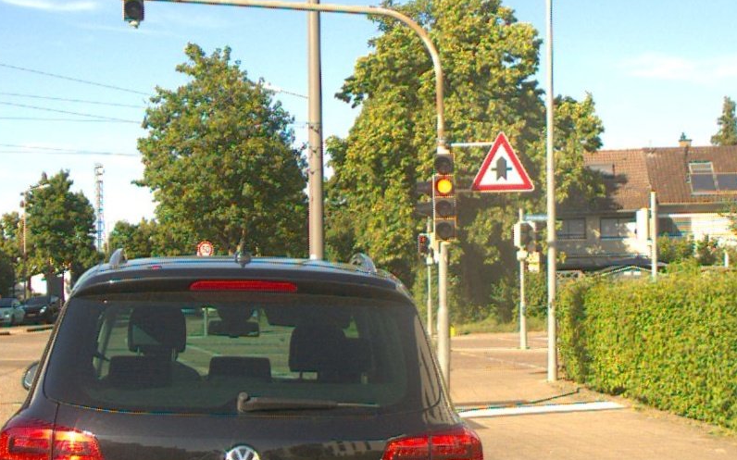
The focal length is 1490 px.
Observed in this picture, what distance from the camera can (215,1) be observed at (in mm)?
19691

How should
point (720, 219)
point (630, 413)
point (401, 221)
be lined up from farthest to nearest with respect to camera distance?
point (720, 219), point (401, 221), point (630, 413)

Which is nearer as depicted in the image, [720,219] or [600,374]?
[600,374]

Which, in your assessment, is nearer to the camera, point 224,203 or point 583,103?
point 583,103

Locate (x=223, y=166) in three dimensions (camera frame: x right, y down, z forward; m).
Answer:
(-6.50, -2.72, 66.66)

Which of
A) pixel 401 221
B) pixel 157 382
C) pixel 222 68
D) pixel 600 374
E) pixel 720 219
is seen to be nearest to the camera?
pixel 157 382

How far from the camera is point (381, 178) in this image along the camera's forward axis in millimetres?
50944

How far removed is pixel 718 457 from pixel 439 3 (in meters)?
41.1

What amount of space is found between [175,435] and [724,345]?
39.2 ft

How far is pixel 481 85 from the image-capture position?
51.5 metres

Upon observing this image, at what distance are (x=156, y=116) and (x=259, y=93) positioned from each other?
16.5 ft

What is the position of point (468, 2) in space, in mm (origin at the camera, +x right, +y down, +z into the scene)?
(3459, -7586, 53054)

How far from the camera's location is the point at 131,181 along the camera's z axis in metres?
69.5

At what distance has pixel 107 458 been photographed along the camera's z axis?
4632 millimetres

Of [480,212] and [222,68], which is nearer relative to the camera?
[480,212]

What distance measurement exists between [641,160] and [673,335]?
60636mm

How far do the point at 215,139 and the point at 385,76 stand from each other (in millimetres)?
16314

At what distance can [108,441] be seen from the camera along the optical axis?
15.4ft

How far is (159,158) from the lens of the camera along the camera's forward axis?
229ft

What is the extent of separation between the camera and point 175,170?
6672cm

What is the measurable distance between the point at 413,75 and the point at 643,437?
1477 inches

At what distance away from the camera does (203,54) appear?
67822 mm

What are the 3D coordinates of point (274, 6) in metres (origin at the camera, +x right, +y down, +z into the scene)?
(-1.24, -2.79, 19.66)
